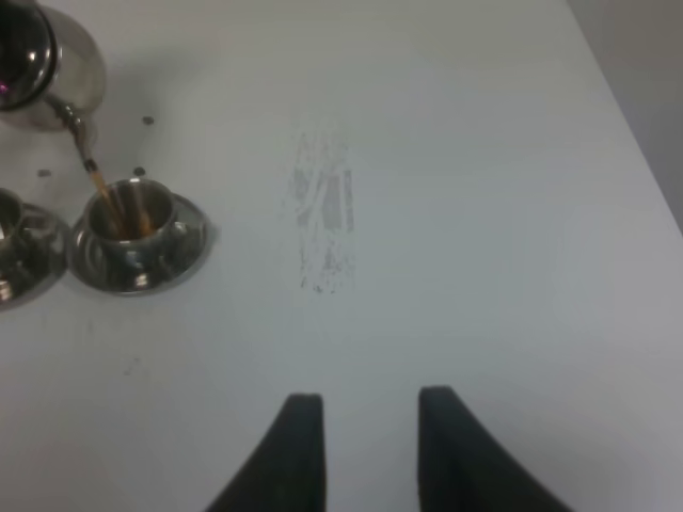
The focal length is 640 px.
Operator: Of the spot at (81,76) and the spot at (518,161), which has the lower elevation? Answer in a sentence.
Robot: The one that's lower is the spot at (518,161).
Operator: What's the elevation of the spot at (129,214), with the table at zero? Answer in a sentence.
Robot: Relative to the table, the height of the spot at (129,214) is 2.8 centimetres.
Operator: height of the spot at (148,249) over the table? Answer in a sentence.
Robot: Measured up from the table, the spot at (148,249) is at 3.0 centimetres.
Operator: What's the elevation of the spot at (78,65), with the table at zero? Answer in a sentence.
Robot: Relative to the table, the height of the spot at (78,65) is 11.7 centimetres.
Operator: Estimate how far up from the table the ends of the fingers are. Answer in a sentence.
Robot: The tool tip's height over the table is 24.0 centimetres.
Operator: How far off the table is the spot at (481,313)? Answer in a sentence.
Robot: Relative to the table, the height of the spot at (481,313) is 0.0 centimetres.
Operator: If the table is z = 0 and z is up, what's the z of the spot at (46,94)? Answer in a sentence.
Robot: Measured up from the table, the spot at (46,94) is at 11.3 centimetres.
